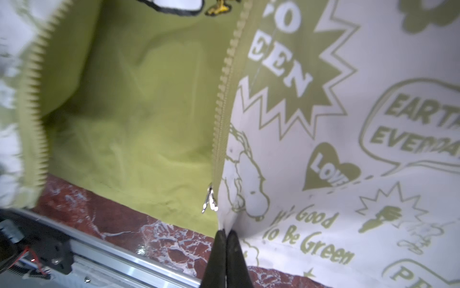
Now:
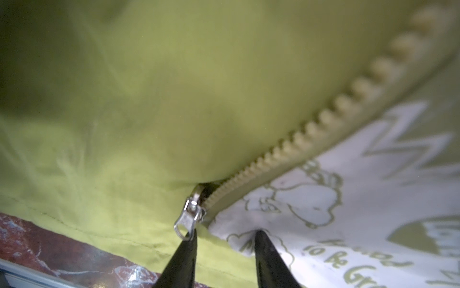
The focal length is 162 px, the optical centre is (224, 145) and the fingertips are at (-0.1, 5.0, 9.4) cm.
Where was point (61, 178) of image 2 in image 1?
[112, 156]
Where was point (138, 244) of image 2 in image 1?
[156, 203]
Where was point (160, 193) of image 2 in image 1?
[166, 161]
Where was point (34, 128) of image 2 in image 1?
[99, 126]
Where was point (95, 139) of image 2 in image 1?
[131, 127]
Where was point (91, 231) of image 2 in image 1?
[127, 193]
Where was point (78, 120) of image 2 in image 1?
[122, 118]
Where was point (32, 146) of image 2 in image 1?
[97, 137]
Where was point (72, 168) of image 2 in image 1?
[118, 148]
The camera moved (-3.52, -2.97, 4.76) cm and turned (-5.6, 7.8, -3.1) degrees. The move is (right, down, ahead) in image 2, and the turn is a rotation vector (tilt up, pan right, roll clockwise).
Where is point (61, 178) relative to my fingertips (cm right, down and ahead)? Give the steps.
Same point in image 1: (112, 156)
Lens distortion: small
With the camera's turn undone = (112, 156) rotated by (5.6, -7.8, 3.1) degrees = (76, 133)
Disparity in y = 133 - 178 = -45 px
Pixels from centre = 133 - 145 = -12 px
Depth = (focal length * move down - pixels from centre * move ahead) / disparity = (162 * (-2.97) - (-12) * 4.76) / (-45) = (-481.14 - (-57.12)) / (-45) = -424.02 / (-45) = 9.4 cm
Right of the camera = (x - centre x) * depth / focal length = (61 - 224) * 9.4 / 162 = -9.5 cm
Down from the camera = (y - centre y) * depth / focal length = (178 - 145) * 9.4 / 162 = 1.9 cm
Offset = (right, down, depth) - fingertips = (-9.5, 1.9, 9.4) - (-0.1, 5.0, 9.4) = (-9.4, -3.1, 0.0) cm
Would closing now pinch that exact spot? no
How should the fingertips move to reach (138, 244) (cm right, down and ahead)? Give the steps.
Same point in image 1: (156, 203)
Lens distortion: small
With the camera's turn undone = (156, 203) rotated by (5.6, -7.8, 3.1) degrees = (128, 185)
Disparity in y = 185 - 244 = -59 px
Pixels from centre = 185 - 145 = 40 px
Depth = (focal length * move down - pixels from centre * move ahead) / disparity = (162 * (-2.97) - 40 * 4.76) / (-59) = (-481.14 - 190.4) / (-59) = -671.54 / (-59) = 11.4 cm
Right of the camera ≈ -6.0 cm
Down from the camera ≈ 6.5 cm
Offset = (right, down, depth) - fingertips = (-6.0, 6.5, 11.4) - (-0.1, 5.0, 9.4) = (-5.9, 1.5, 2.0) cm
Would closing now pinch that exact spot? no
